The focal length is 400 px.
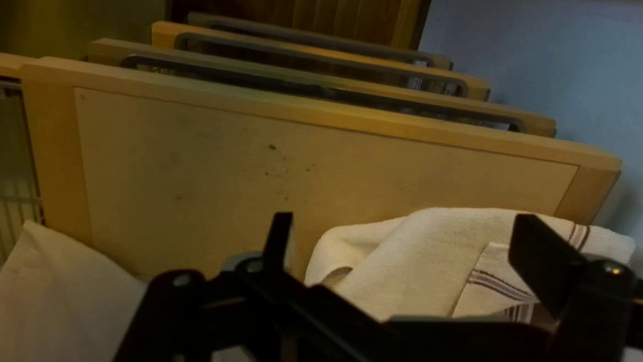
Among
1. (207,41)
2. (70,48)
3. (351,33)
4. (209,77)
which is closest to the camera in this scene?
(209,77)

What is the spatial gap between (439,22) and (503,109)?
72.5 cm

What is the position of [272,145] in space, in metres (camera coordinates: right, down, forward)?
(-0.048, -0.035, 0.403)

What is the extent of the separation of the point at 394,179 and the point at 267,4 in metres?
0.951

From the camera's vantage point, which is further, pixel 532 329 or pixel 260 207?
pixel 260 207

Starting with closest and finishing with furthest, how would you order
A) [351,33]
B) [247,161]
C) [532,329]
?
[532,329] < [247,161] < [351,33]

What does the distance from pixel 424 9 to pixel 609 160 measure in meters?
0.943

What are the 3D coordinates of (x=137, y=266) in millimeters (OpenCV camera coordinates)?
(-210, 98, 463)

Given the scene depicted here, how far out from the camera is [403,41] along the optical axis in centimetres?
126.1

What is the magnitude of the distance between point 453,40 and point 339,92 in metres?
0.671

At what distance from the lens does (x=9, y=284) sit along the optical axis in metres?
0.435

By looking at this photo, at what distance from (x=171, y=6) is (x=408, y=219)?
72.5cm

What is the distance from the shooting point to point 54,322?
1.399 feet

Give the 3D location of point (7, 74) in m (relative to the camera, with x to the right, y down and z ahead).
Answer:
(-0.286, -0.097, 0.373)

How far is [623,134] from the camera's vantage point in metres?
0.476

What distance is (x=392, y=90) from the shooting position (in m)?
0.513

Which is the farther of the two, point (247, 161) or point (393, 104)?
point (393, 104)

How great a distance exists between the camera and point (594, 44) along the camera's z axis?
1.784 feet

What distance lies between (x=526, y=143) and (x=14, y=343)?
0.567 meters

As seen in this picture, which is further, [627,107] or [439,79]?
[439,79]

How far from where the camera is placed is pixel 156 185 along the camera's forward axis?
16.53 inches

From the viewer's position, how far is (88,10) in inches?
32.77

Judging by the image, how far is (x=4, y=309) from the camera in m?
0.430
